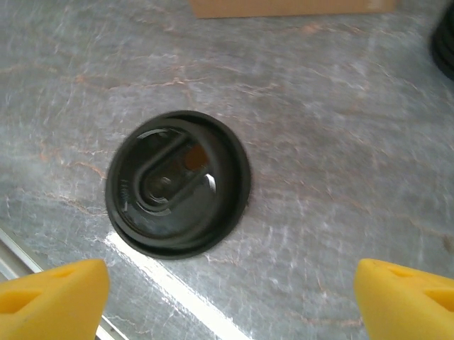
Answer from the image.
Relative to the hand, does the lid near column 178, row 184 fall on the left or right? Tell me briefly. Should be left.
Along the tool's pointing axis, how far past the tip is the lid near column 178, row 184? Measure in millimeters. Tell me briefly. Roughly 63 millimeters ahead of the tips.
